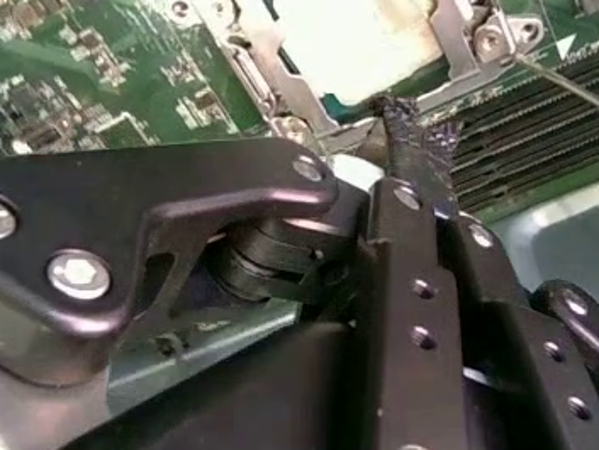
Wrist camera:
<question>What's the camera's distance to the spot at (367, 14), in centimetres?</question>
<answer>I'd say 19.8 centimetres.</answer>
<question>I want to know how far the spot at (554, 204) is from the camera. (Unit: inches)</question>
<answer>Looks like 9.4 inches.</answer>
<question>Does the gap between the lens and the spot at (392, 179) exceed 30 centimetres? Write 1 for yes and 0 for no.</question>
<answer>0</answer>
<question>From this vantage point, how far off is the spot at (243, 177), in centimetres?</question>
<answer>The spot at (243, 177) sits about 10.2 centimetres away.</answer>
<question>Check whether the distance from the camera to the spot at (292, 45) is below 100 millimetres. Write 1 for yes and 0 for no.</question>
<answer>0</answer>
